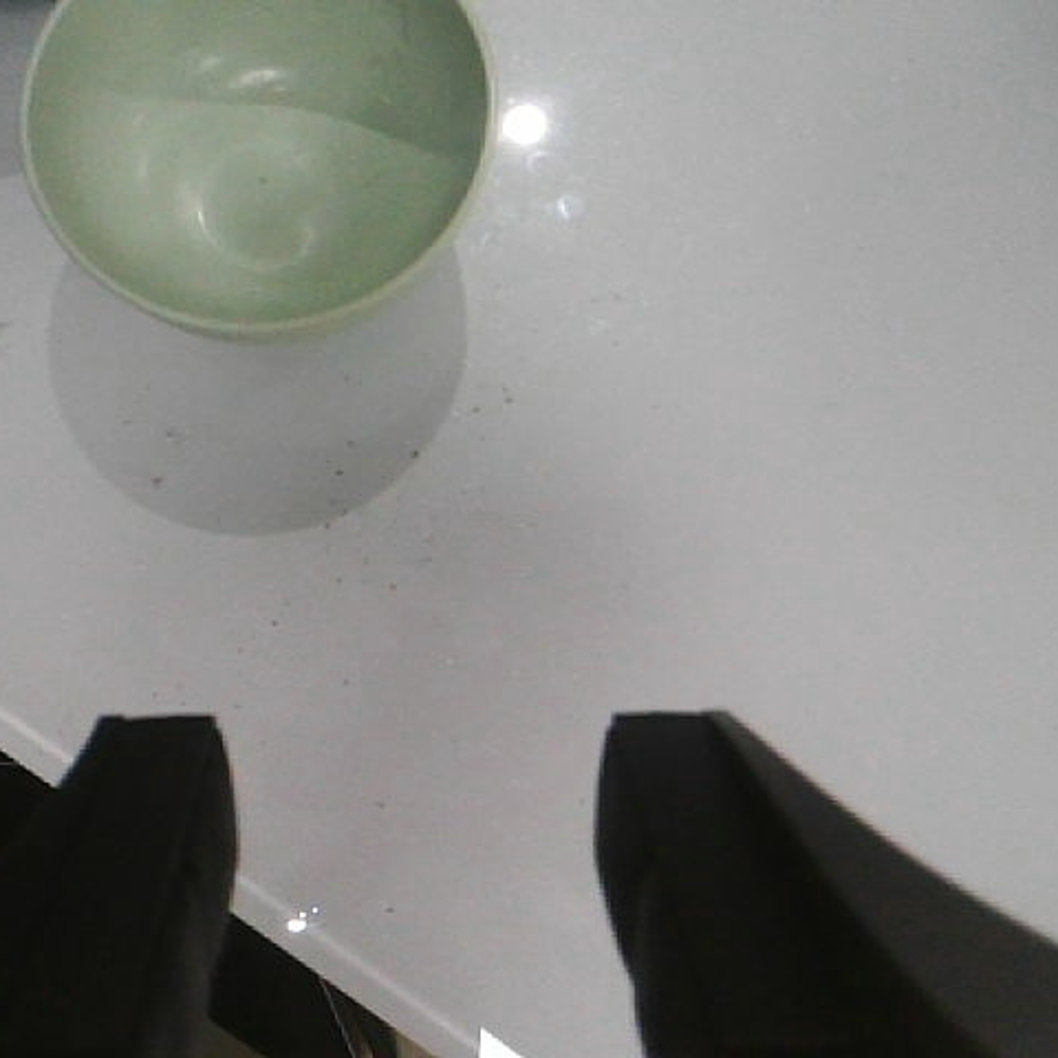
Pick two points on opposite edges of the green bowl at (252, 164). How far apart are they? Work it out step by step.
Physical size ~ 12.5 cm
Edges: (27, 168), (481, 168)
Apparent size = 481 - 27 = 454 px
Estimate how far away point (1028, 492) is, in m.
0.34
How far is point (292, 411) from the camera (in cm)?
35.1
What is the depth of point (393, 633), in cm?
33.5
